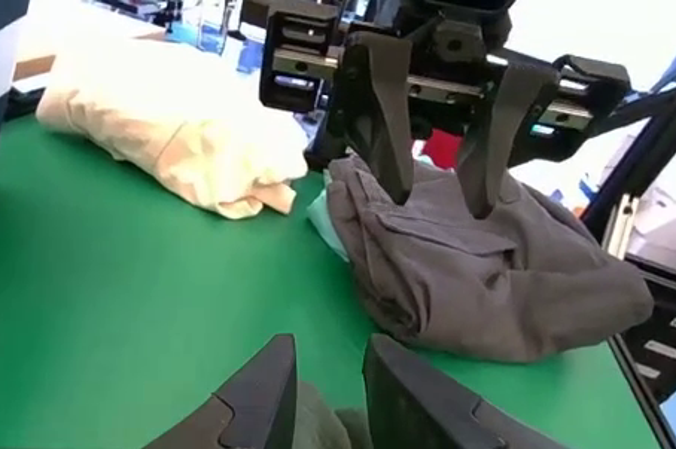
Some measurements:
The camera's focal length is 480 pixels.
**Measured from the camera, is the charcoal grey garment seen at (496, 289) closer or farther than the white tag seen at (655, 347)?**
Closer

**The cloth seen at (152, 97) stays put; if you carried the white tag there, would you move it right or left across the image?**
Left

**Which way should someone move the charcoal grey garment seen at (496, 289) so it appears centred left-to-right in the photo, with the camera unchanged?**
Left

